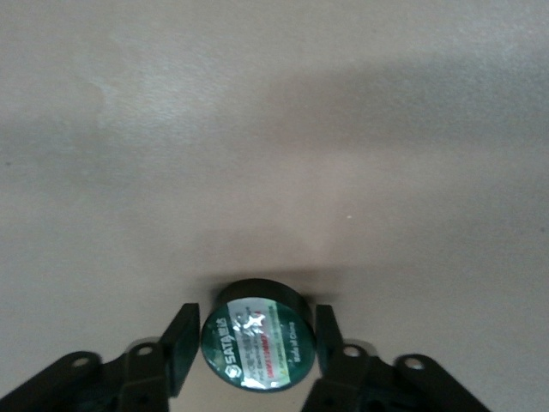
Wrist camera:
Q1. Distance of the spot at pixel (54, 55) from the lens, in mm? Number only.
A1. 136

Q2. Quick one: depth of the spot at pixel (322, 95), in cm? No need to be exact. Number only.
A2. 13

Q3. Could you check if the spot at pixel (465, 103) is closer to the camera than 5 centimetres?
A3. no

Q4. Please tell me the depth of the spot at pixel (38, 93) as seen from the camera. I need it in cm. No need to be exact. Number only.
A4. 14

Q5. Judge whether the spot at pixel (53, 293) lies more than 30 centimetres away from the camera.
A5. no

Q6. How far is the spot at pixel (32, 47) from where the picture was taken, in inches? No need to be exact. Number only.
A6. 5

